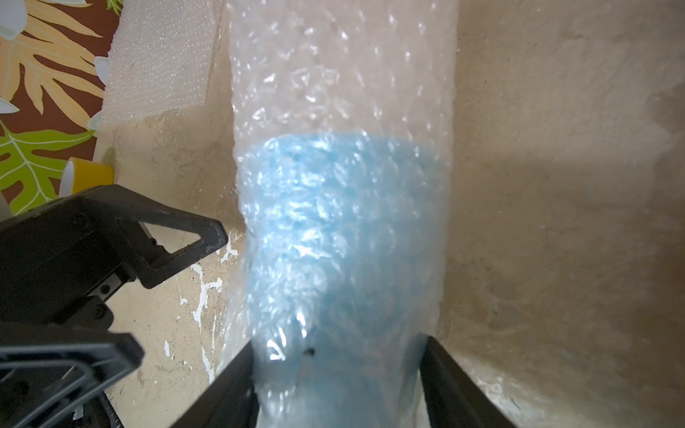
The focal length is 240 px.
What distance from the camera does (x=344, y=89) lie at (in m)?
0.07

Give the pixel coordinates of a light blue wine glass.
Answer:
(341,222)

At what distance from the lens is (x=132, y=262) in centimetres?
15.4

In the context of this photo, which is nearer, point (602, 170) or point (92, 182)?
point (602, 170)

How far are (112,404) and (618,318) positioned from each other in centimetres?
53.3

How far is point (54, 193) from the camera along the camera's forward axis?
1.703ft

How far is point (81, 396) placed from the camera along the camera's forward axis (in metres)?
0.08

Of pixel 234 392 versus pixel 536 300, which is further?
pixel 536 300

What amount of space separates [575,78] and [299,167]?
0.14 meters

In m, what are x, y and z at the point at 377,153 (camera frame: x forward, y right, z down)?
(0.071, 0.010, -0.017)

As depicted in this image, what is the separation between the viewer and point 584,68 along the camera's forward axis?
0.376ft

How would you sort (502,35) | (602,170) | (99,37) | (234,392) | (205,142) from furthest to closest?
(99,37) > (205,142) > (502,35) > (602,170) > (234,392)

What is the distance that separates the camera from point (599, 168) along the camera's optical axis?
0.355ft

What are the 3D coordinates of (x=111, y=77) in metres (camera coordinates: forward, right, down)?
(0.493, -0.479, -0.263)

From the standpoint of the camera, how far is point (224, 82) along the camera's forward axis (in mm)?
277

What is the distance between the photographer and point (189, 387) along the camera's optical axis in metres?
0.25

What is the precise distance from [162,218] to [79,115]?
665 millimetres

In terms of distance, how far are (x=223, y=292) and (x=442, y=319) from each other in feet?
0.66
